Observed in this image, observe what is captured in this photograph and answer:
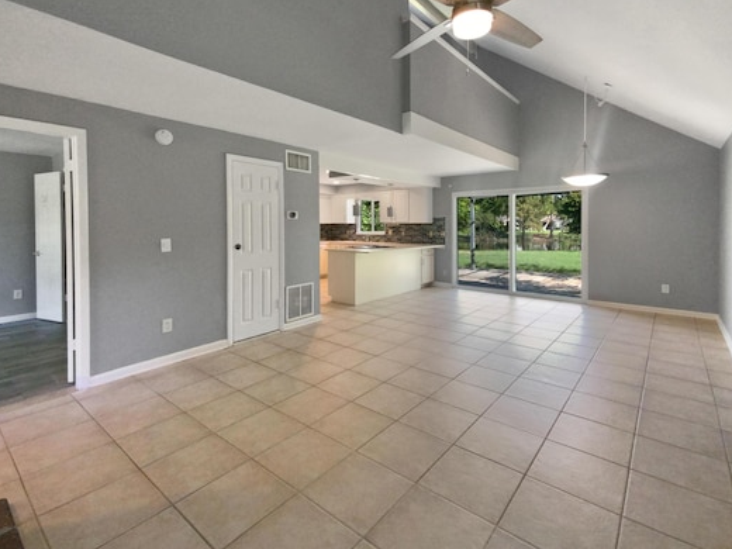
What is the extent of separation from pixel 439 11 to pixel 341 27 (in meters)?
3.66

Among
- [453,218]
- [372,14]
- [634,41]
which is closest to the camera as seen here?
[634,41]

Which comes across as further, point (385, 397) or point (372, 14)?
point (372, 14)

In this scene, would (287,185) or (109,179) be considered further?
(287,185)

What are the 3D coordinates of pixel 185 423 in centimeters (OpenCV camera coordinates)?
(-121, 99, 257)

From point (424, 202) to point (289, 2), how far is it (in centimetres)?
540

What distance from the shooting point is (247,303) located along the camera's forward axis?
427cm

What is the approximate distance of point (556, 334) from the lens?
4485 millimetres

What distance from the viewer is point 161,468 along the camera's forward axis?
2.11 meters

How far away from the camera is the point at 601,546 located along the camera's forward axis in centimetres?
155

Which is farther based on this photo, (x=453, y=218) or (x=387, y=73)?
(x=453, y=218)

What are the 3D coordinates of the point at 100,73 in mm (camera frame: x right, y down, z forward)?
(-1787, -1363, 2462)

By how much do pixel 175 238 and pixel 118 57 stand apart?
5.55 ft

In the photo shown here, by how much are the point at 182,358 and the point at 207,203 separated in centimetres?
156

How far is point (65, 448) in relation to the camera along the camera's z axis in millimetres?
2313

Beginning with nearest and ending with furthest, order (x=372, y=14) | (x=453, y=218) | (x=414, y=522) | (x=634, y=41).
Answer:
(x=414, y=522) → (x=634, y=41) → (x=372, y=14) → (x=453, y=218)

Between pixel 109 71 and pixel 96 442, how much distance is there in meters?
2.39

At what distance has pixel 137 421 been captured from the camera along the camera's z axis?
2601 millimetres

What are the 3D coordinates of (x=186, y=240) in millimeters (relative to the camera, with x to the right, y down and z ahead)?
(-1767, -356, 3668)

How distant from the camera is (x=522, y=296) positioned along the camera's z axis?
266 inches

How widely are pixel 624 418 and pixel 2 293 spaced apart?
7109 millimetres

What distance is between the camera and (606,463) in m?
2.08

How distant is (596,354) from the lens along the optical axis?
12.5ft
